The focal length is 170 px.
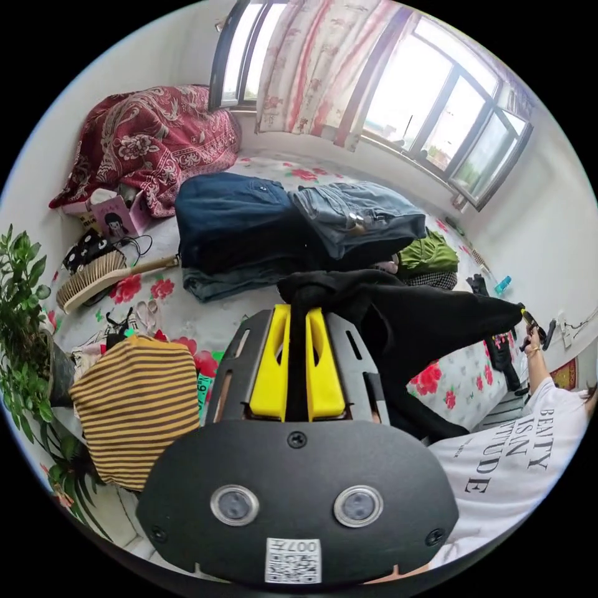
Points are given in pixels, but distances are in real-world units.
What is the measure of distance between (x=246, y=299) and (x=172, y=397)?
319 mm

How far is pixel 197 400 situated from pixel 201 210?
419 millimetres

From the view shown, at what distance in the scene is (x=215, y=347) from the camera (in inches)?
15.82

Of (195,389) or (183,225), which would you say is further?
(183,225)

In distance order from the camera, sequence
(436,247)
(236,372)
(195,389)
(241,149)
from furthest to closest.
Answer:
(241,149)
(436,247)
(195,389)
(236,372)

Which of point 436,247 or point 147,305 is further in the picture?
point 436,247

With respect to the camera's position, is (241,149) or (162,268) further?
(241,149)

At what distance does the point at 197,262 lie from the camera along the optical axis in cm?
36.7

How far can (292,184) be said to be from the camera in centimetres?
88.6

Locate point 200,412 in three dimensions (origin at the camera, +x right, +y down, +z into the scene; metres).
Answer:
(-0.218, 0.235, 0.292)

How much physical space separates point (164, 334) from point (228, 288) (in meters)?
0.218

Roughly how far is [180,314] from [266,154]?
1321mm

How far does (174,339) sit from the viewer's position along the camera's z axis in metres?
0.379

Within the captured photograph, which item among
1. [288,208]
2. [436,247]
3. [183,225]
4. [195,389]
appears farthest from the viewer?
[436,247]

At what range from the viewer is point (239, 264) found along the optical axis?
442 mm

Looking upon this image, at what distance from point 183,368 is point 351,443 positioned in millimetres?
354

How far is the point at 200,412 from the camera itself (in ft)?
0.965

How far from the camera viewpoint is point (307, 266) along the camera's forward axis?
53.5 centimetres

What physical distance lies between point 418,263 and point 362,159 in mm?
1188

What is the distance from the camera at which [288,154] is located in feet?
3.446

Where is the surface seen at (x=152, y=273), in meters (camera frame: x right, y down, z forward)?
(-0.492, -0.097, 0.444)

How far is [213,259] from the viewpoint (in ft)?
1.263

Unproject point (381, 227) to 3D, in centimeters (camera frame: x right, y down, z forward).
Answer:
(20.0, -18.9, 39.3)
